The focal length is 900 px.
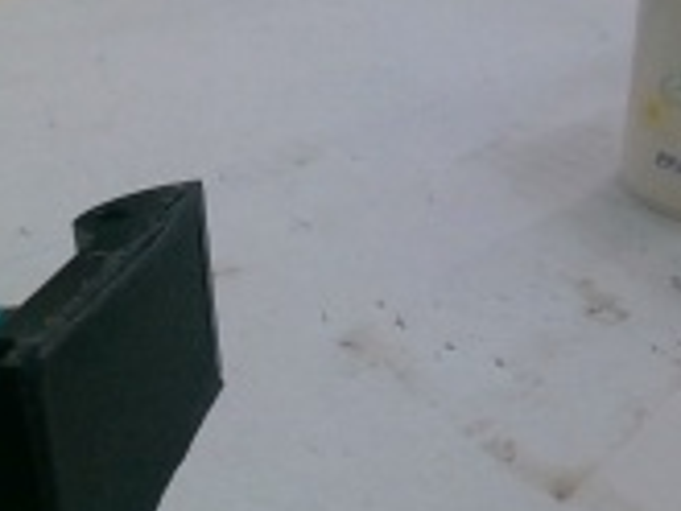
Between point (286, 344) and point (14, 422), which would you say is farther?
point (286, 344)

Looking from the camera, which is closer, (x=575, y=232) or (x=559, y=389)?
(x=559, y=389)

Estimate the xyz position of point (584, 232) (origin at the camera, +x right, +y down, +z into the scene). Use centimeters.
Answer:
(8.2, -0.8, 29.3)

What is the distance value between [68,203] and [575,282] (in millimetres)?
161

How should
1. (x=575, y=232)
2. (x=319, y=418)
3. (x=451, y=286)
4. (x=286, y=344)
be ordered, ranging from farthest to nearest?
(x=575, y=232)
(x=451, y=286)
(x=286, y=344)
(x=319, y=418)

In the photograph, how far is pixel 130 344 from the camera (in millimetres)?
86

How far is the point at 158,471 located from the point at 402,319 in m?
0.166

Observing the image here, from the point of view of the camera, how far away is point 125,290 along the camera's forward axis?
8.5cm

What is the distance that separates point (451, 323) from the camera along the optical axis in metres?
0.251

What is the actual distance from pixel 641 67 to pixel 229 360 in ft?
0.544

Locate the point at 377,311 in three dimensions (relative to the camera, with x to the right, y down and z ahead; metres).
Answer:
(0.011, 0.016, 0.255)

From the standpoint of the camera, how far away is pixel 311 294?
26.1cm

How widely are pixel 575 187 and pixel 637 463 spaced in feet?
0.439

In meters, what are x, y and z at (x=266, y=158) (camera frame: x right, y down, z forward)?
(-0.025, -0.035, 0.326)

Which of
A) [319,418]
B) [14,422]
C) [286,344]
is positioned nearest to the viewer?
[14,422]

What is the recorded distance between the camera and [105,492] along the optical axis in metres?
0.081

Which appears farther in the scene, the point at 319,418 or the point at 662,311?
the point at 662,311

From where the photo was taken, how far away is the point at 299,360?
0.780 feet

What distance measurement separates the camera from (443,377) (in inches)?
9.17

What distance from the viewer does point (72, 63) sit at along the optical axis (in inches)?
15.10

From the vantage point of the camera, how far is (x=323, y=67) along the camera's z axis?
39.7 cm

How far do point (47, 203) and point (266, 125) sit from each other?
0.287ft

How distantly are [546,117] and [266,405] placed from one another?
20.1 centimetres
